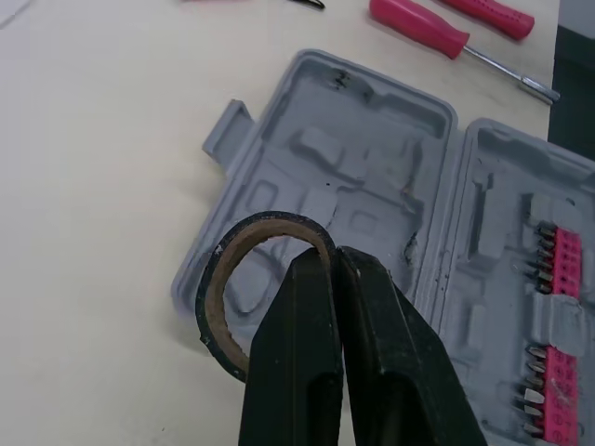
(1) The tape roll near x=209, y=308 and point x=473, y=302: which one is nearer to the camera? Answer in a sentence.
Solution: Comparing how far the tape roll near x=209, y=308 and point x=473, y=302 are from the camera, the nearer is the tape roll near x=209, y=308.
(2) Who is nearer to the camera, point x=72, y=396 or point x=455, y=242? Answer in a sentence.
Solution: Of point x=72, y=396 and point x=455, y=242, the camera is closer to point x=72, y=396.
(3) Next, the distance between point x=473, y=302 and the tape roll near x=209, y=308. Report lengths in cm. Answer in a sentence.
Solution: The distance from point x=473, y=302 to the tape roll near x=209, y=308 is 17.0 cm.
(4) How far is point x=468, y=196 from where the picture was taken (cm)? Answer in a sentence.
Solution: The estimated depth of point x=468, y=196 from the camera is 22.3 cm.
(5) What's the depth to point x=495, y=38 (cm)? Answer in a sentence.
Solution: Point x=495, y=38 is at a depth of 31.8 cm.
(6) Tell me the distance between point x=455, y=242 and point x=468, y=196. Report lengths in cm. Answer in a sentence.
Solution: From point x=455, y=242 to point x=468, y=196 it is 3.5 cm.
